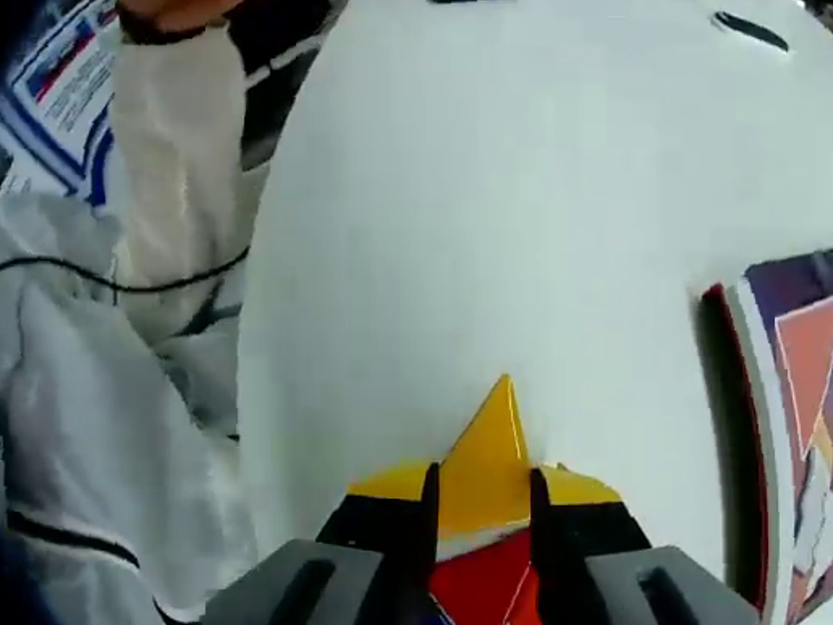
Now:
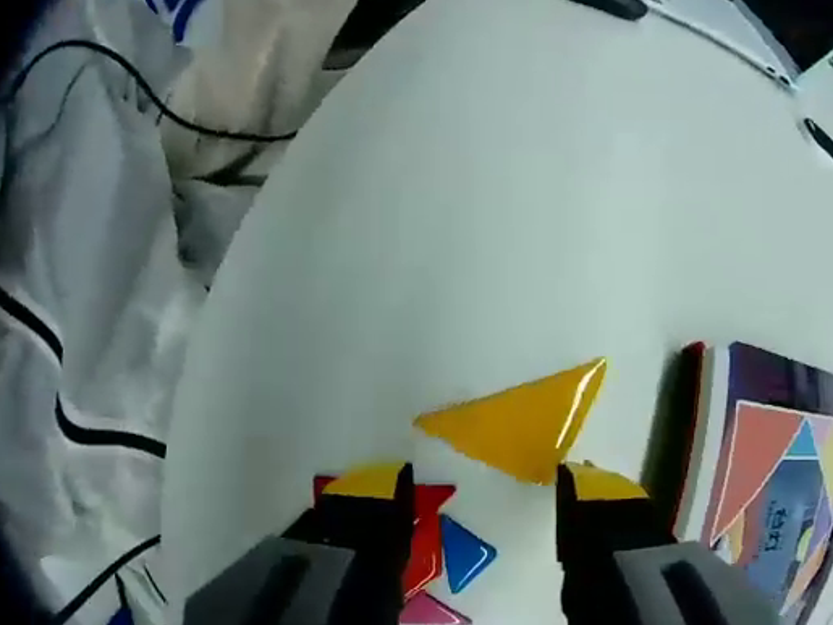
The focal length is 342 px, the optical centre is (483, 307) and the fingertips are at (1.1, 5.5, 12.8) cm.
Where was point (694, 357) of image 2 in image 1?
[716, 300]
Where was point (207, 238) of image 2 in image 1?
[212, 388]
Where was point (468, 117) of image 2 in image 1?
[400, 166]
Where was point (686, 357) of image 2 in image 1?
[709, 302]
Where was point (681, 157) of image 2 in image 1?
[618, 107]
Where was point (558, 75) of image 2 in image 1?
[469, 82]
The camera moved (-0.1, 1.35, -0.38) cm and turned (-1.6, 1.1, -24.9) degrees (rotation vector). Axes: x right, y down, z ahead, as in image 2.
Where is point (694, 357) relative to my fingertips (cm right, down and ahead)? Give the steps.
In image 1: (716, 300)
Lens distortion: too large to triangulate
Depth by eye ≈ 13.7 cm
Right of the camera ≈ 9.9 cm
Down from the camera ≈ 2.3 cm
From the fingertips = (right, down, depth) − fingertips = (9.9, 2.3, 13.7) − (1.1, 5.5, 12.8) = (8.8, -3.2, 0.9) cm
Between the fingers? no
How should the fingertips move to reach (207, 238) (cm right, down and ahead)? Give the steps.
In image 1: (212, 388)
Lens distortion: too large to triangulate
Depth by eye ≈ 20.4 cm
Right of the camera ≈ -22.1 cm
Down from the camera ≈ -5.5 cm
From the fingertips = (right, down, depth) − fingertips = (-22.1, -5.5, 20.4) − (1.1, 5.5, 12.8) = (-23.2, -11.0, 7.6) cm
Between the fingers? no
